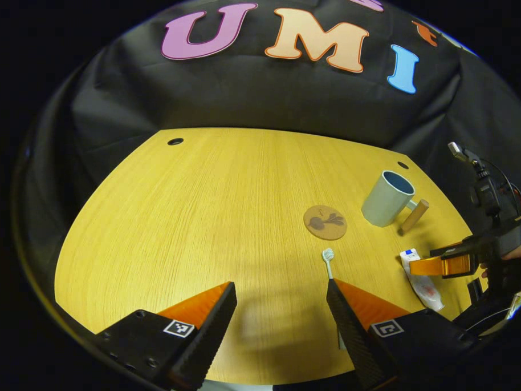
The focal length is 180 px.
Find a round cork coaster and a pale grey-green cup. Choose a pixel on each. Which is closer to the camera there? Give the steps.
Round cork coaster: at (325, 221), depth ≈ 31.7 cm
Pale grey-green cup: at (393, 190), depth ≈ 27.1 cm
Comparison: 27.1 < 31.7
Closer to the camera: pale grey-green cup
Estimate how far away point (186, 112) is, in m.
0.508
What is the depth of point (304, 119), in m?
0.615
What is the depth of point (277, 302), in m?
0.208
